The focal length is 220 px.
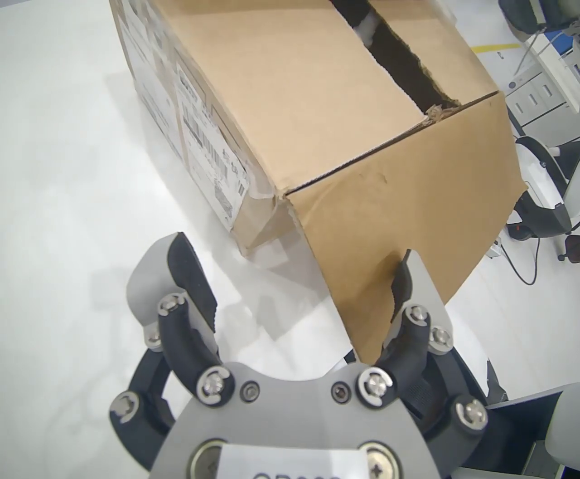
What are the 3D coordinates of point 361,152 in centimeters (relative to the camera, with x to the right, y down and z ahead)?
(3.5, -4.6, 11.2)

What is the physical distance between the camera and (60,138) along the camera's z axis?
203 millimetres

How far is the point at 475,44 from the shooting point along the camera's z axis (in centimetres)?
240.9

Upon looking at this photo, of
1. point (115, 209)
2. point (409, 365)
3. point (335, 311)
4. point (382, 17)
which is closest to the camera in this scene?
point (409, 365)

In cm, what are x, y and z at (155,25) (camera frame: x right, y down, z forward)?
(-7.7, -11.8, 10.9)

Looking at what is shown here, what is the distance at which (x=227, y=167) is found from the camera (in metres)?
0.134

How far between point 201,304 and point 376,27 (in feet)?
0.871

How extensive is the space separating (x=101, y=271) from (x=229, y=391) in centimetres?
21.4

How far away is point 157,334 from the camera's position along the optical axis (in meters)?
0.082

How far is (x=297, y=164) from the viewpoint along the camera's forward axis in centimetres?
10.0

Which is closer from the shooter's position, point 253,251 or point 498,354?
point 253,251

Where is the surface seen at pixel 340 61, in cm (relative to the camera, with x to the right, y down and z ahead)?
(2.6, -10.4, 12.1)

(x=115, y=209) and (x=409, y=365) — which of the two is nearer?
(x=409, y=365)

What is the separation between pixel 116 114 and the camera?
22.7 cm

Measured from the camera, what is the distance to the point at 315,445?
0.162 feet

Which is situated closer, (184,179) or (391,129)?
(391,129)

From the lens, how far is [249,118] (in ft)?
0.323

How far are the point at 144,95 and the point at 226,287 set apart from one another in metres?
0.216

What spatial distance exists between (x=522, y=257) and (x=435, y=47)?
2.126 meters

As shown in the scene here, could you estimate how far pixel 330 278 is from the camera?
0.108 m

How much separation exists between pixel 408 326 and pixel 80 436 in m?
0.273

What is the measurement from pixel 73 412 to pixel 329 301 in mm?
263

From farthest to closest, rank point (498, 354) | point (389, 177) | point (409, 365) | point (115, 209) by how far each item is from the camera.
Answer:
point (498, 354), point (115, 209), point (389, 177), point (409, 365)
